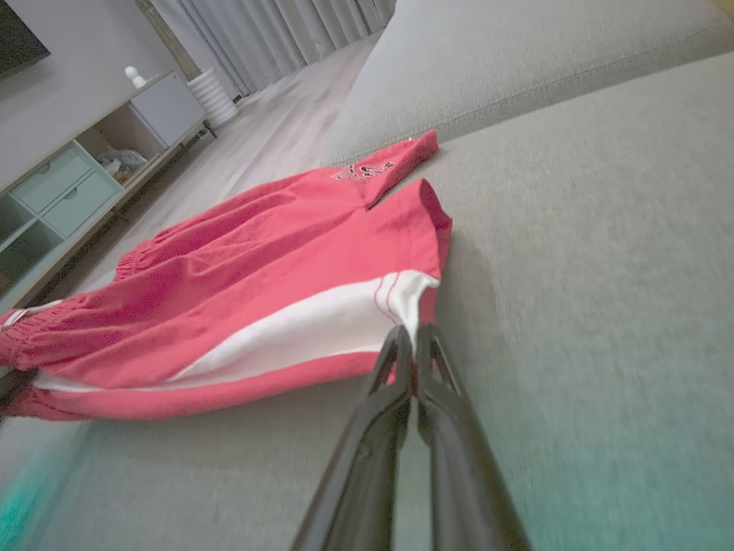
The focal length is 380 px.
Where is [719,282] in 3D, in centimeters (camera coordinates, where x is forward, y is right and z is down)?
(12.9, 13.5, 0.2)

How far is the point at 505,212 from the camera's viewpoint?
215mm

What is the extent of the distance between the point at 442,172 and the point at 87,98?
308.6 centimetres

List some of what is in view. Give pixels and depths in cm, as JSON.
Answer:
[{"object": "shorts", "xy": [248, 252], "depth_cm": 27.7}, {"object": "low cabinet", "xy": [50, 207], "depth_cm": 195.5}]

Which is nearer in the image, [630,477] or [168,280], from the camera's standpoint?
[630,477]

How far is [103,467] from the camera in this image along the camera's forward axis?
0.23 metres

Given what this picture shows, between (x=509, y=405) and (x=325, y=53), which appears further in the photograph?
(x=325, y=53)

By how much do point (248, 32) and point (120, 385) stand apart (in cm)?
405.1

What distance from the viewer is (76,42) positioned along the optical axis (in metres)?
2.59

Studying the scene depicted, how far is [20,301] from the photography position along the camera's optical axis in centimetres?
175.5

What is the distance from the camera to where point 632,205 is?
0.17 meters

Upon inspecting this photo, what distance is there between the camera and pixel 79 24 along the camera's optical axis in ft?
8.63

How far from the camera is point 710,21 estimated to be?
0.38 meters

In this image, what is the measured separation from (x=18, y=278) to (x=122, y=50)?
184.1cm

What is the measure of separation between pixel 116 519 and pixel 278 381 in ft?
0.41

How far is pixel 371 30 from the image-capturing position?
10.883 ft

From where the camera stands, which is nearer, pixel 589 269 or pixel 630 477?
pixel 630 477

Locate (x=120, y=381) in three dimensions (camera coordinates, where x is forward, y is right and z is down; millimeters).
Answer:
(223, -139, 60)
